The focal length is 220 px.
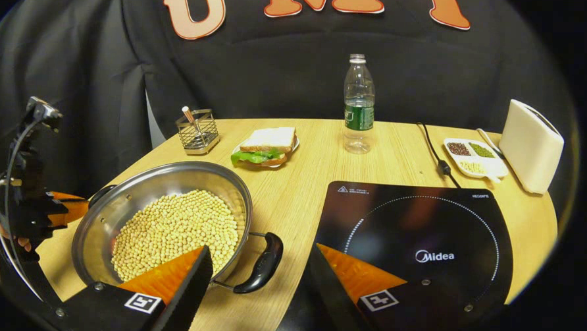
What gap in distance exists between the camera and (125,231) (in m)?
0.232

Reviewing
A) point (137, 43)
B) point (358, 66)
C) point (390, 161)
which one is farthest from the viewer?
point (137, 43)

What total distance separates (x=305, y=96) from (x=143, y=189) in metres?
0.564

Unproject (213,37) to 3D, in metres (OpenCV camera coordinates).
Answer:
(-0.262, -0.511, 0.578)

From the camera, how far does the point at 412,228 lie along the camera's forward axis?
20.8 cm

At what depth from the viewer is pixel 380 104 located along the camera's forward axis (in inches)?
24.34

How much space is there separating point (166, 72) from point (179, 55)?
0.353 ft

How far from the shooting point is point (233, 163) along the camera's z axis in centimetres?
45.9

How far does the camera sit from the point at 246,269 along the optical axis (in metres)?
0.239

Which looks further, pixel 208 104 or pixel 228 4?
pixel 208 104

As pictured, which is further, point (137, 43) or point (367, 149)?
point (137, 43)

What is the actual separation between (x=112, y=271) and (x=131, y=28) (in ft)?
3.278

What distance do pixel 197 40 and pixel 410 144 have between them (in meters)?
0.788

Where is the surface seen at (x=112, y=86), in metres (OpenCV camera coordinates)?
(-0.717, -0.366, 0.563)

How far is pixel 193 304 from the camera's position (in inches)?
3.23

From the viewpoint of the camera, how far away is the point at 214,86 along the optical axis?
70.8 cm

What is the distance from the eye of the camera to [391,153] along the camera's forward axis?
0.430 m

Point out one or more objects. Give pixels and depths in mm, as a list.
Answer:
- black cooktop (415, 246): 188 mm
- wooden table (310, 180): 390 mm
- steel pot (166, 220): 267 mm
